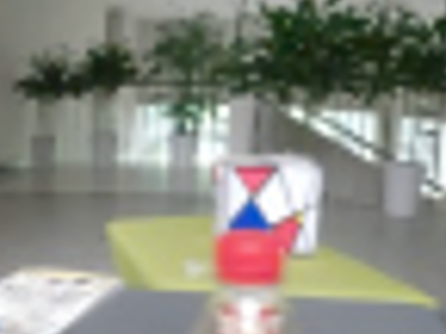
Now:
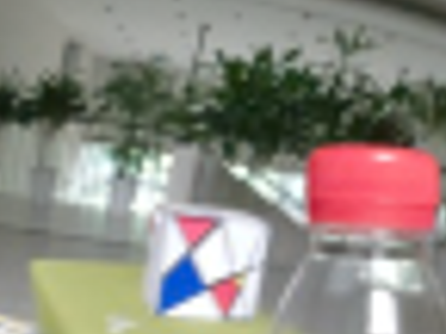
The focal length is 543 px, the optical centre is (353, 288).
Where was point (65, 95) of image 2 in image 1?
[114, 61]
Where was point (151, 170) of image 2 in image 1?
[210, 122]
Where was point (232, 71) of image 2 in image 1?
[276, 21]
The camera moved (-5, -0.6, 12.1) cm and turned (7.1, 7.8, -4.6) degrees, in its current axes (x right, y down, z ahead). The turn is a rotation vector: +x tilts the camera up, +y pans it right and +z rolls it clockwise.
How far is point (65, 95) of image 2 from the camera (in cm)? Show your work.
Same point in image 1: (114, 61)
Lens distortion: too large to triangulate
Estimated depth ≈ 520.0 cm
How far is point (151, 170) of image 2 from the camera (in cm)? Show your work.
Same point in image 1: (210, 122)
Lens distortion: too large to triangulate
Estimated depth ≈ 613.7 cm
